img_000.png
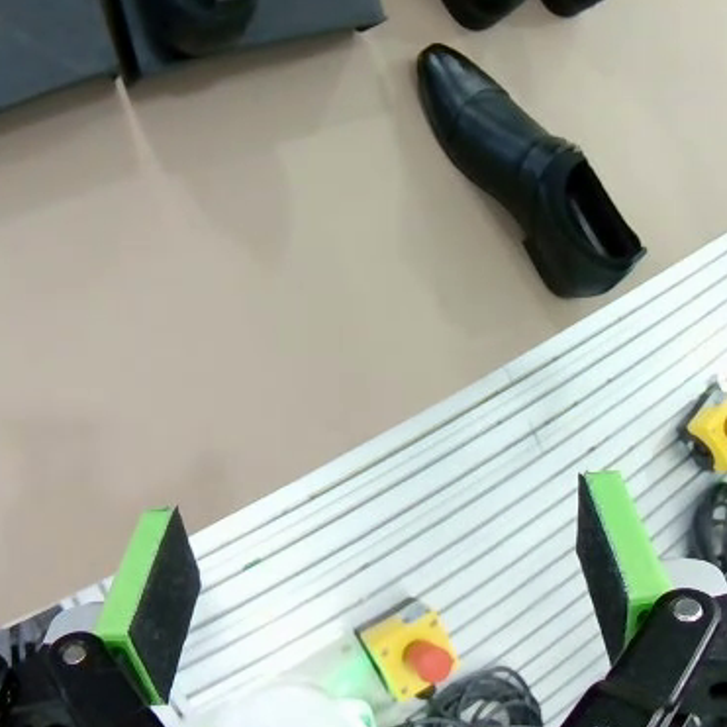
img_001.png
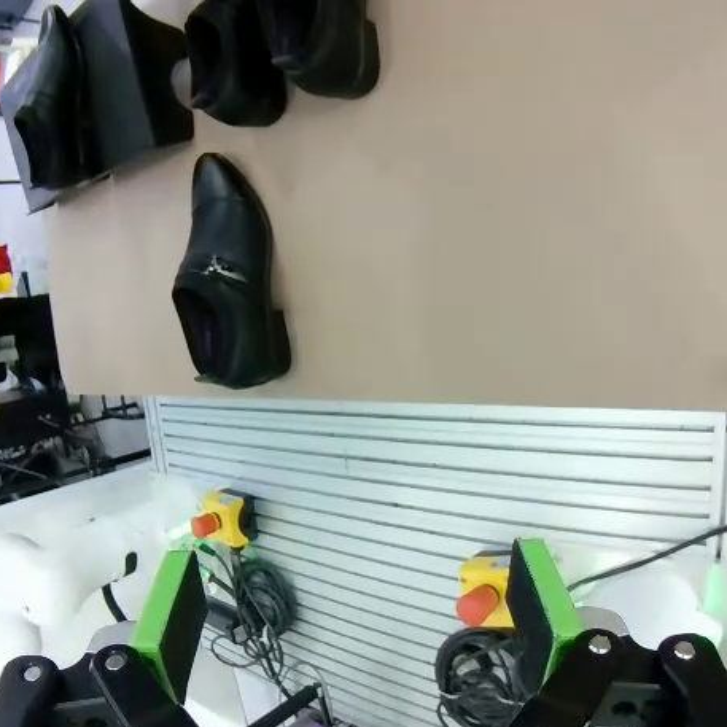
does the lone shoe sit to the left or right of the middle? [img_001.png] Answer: left
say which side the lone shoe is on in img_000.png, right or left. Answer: right
